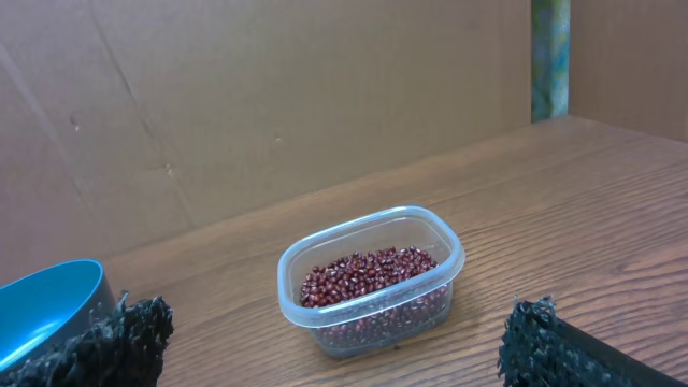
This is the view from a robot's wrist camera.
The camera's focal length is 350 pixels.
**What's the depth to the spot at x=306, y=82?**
56.9cm

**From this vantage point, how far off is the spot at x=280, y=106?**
57.7cm

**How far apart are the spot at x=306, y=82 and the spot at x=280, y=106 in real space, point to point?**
6.0cm

